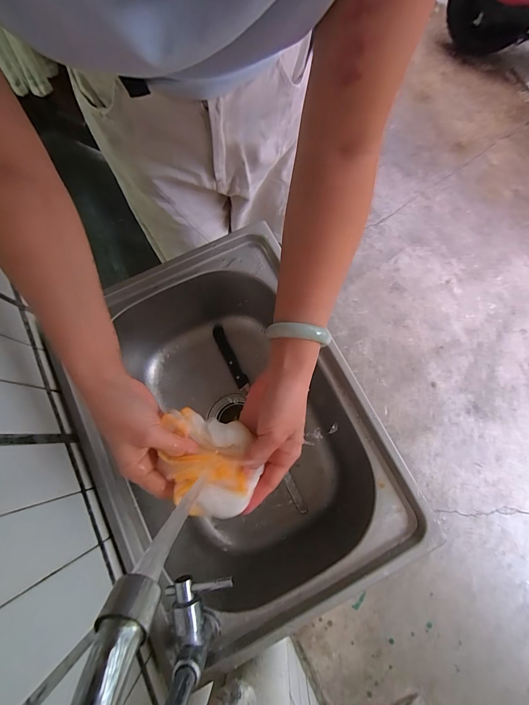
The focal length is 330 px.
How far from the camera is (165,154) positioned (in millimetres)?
446

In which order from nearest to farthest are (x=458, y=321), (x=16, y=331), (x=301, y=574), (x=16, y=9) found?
(x=16, y=9) < (x=16, y=331) < (x=301, y=574) < (x=458, y=321)

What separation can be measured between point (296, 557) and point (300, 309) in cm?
38.6

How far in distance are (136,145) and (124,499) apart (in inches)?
18.03

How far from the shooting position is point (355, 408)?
1.370 feet

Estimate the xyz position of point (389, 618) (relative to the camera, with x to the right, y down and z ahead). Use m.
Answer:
(0.392, 0.836, 1.026)

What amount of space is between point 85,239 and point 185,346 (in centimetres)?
31.3

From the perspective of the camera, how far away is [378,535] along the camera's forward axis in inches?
15.29

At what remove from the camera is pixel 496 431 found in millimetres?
1135

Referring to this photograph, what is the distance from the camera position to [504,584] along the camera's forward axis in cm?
102.7

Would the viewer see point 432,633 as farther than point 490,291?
No

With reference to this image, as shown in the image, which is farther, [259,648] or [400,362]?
[400,362]

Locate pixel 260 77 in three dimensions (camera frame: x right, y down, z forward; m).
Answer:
(-0.004, -0.311, 0.370)

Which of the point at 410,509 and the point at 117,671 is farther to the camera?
the point at 410,509

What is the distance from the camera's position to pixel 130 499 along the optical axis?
0.400 m

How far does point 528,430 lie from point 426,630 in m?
0.729

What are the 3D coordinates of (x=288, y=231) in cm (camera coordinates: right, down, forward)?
(2.3, -12.1, 32.5)

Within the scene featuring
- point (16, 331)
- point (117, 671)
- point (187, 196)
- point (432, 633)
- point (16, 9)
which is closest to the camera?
point (117, 671)

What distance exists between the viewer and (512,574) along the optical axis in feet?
3.390

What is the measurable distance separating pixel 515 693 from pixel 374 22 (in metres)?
1.581

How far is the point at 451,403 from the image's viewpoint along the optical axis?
1160 mm

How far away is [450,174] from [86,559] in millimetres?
1815

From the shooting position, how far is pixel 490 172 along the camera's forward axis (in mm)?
1464
